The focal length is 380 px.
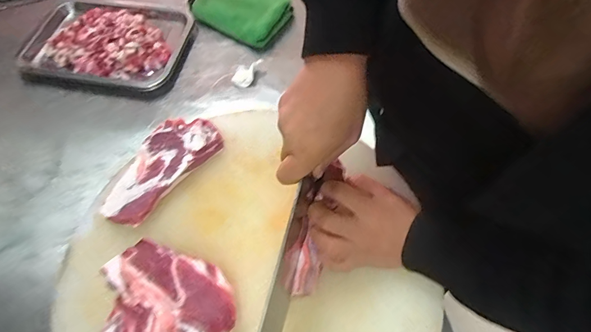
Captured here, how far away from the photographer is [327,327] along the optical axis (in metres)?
0.43

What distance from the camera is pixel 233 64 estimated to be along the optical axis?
0.68m

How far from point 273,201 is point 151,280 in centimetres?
17.5

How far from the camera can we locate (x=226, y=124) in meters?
0.56

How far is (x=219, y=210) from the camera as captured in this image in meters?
0.51

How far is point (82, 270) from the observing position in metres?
0.48

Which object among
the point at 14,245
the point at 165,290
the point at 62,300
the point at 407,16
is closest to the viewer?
the point at 407,16

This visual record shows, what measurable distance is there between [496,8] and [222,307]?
36.5 cm

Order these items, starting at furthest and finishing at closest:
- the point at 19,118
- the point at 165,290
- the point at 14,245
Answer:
the point at 19,118 → the point at 14,245 → the point at 165,290

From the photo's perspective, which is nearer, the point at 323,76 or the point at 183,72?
the point at 323,76

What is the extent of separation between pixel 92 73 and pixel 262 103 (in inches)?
12.21

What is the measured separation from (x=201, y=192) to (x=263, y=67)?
26.9 cm

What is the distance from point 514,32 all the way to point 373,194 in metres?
0.27

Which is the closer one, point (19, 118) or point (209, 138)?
point (209, 138)

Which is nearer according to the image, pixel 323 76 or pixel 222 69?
pixel 323 76

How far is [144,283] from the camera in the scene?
1.369 ft

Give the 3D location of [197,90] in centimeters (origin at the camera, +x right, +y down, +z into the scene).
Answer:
(-17.2, -13.2, 65.4)

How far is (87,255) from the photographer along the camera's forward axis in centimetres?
48.5

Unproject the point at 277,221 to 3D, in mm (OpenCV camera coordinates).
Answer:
(-23, 71, 494)

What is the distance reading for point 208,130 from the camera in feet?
1.75

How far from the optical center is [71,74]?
2.214 feet

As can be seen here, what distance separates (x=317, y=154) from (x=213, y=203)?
215 mm

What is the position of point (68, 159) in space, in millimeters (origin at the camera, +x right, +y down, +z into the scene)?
(-367, -11, 607)
